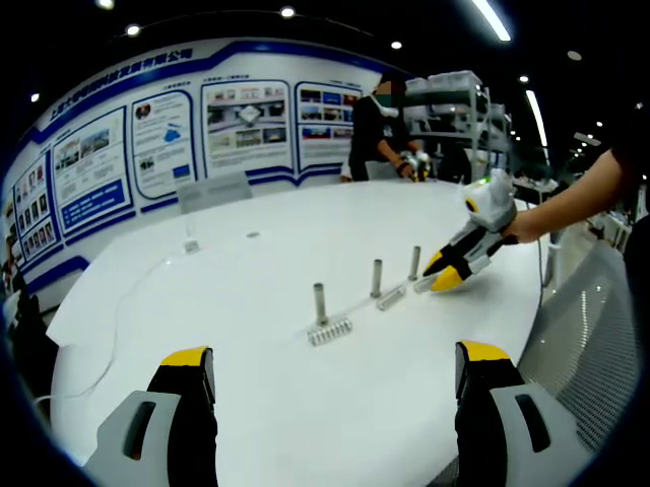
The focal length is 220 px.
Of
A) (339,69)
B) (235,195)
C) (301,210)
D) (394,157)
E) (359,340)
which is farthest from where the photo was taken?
(339,69)

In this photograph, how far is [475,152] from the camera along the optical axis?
1.573 meters

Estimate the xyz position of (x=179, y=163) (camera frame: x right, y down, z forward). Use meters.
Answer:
(-1.471, -0.817, 1.581)

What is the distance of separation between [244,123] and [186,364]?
2.317m

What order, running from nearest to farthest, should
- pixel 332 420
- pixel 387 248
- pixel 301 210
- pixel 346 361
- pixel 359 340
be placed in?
pixel 332 420
pixel 346 361
pixel 359 340
pixel 387 248
pixel 301 210

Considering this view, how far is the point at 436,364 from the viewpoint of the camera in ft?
0.611

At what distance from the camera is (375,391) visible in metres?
0.169

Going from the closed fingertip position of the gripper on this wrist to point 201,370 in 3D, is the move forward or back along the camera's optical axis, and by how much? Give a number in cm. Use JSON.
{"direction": "back", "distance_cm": 4.7}

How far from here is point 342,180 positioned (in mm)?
2512

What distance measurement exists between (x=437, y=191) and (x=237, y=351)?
120.6cm

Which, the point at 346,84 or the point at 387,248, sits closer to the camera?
the point at 387,248

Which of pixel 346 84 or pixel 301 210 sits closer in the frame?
pixel 301 210

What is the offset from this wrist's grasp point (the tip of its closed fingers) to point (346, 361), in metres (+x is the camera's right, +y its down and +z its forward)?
(0.013, 0.062, 0.090)

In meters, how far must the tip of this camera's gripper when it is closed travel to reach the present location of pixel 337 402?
0.095

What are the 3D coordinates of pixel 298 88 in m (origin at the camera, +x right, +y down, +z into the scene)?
(-0.374, -1.788, 1.907)

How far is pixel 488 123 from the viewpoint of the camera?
1832 millimetres

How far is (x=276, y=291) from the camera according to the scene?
0.324 m

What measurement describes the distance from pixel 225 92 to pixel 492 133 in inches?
129.12

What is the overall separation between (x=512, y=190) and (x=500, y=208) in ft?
0.114

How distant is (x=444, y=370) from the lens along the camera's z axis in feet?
0.580

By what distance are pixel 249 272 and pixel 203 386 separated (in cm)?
33.4

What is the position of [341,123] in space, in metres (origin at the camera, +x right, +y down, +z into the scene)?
(0.128, -1.554, 2.352)

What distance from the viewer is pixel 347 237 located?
1.673 feet

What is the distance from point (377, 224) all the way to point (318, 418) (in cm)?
51.3

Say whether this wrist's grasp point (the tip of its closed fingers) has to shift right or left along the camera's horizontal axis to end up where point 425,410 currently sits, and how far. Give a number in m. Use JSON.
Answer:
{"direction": "right", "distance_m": 0.082}

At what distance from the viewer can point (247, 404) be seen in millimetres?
154

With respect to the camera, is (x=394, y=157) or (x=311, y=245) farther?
(x=394, y=157)
